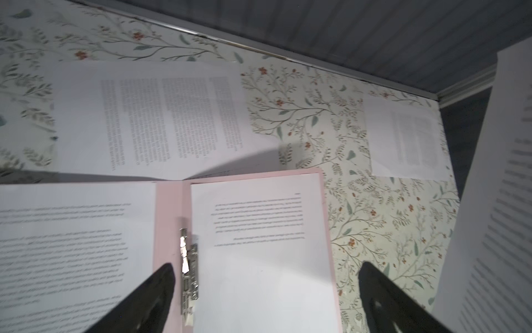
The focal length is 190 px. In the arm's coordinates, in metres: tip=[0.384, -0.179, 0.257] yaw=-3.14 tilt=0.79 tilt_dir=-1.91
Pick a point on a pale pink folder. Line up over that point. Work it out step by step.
Pale pink folder: at (170, 207)
Where the gripper would land: (219, 238)
Error right in the image ≈ -0.079 m
Error up in the image ≈ 0.046 m
Image right, in the arm's axes = (cos(yaw), sin(yaw)) = (cos(-3.14), sin(-3.14)) = (-1.000, -0.002)
Image up, in the arm's axes = (-sin(yaw), cos(yaw)) = (0.002, -1.000)
Move = error right × image right + error up × image up = -0.079 × (-1.000, -0.002) + 0.046 × (0.002, -1.000) = (0.079, -0.046) m
Target = tip + move = (0.384, -0.179) + (0.079, -0.046) = (0.463, -0.225) m
Distance to move = √(0.079² + (-0.046)²) = 0.091 m
Lined up before moving (within 0.02 m)? 0.091 ≥ 0.02, so no
